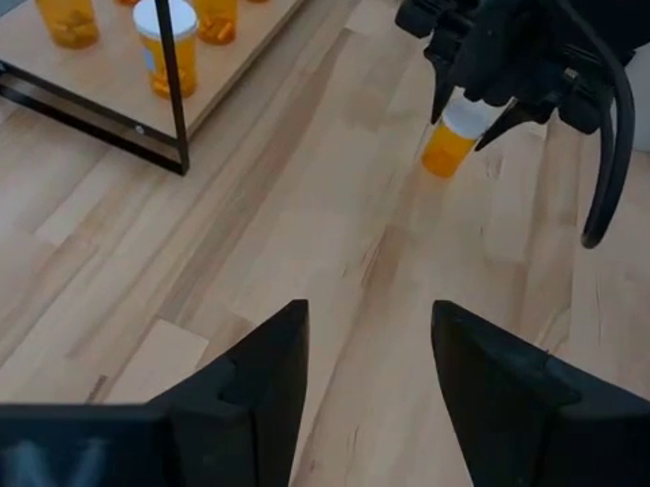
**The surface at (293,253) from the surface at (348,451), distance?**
Approx. 15.9 cm

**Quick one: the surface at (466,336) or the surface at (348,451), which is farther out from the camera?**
The surface at (348,451)

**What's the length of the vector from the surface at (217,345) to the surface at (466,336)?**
Approx. 26.8 cm

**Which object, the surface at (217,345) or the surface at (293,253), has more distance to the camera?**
The surface at (293,253)

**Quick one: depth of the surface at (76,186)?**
Approx. 36.8 cm

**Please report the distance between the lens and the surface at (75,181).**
Approx. 37.0 cm

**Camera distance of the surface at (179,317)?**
Approx. 32.9 cm

